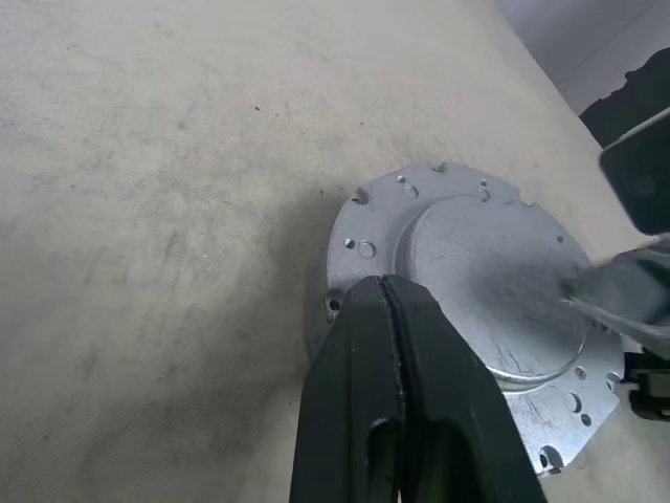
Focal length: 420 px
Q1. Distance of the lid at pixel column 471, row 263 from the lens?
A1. ~0.117 metres

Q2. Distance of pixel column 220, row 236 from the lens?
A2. ~0.111 metres

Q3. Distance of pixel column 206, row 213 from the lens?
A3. ~0.112 metres

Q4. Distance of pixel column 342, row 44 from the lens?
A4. ~0.216 metres

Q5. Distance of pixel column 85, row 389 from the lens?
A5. ~0.075 metres

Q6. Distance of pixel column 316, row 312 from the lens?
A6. ~0.105 metres

